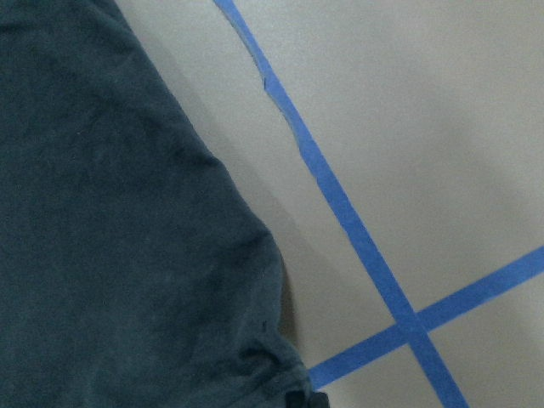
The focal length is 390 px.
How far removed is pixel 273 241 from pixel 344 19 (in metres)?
0.125

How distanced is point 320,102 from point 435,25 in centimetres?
7.1

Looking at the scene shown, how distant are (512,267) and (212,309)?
0.141m

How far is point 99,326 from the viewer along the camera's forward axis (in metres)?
0.203

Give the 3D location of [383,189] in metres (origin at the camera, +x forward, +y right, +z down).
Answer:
(0.193, 0.054, -0.006)

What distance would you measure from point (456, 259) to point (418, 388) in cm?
6.1

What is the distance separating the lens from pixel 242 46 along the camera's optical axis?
218 mm

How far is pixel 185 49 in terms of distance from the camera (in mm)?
223

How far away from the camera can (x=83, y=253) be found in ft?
0.696

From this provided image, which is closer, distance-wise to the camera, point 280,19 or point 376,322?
point 376,322

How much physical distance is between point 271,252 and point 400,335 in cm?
7.1

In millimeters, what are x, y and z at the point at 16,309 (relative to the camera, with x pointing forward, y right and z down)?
(213, -139, 58)

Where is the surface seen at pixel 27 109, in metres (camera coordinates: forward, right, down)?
(0.232, -0.146, -0.055)

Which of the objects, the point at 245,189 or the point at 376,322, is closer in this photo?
the point at 376,322

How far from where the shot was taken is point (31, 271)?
8.51 inches

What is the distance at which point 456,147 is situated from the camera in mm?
191

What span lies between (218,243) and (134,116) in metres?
0.087

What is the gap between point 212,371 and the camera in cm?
18.5

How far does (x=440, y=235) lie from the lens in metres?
0.186

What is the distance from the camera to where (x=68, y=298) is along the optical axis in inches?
8.26
